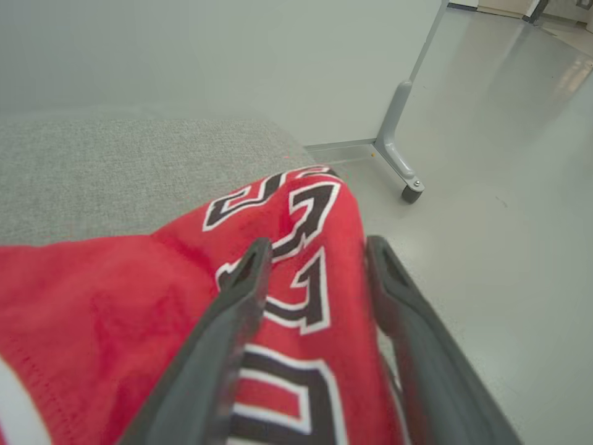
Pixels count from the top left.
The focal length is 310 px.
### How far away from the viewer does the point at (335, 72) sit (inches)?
22.7 in from the camera.

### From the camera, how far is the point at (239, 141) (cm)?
Estimated at 25.6 cm.

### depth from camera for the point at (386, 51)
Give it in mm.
Approximately 581 mm.

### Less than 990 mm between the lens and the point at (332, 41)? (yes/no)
yes

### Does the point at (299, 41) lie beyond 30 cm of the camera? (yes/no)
yes

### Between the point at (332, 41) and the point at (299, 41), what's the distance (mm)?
63 mm or so.

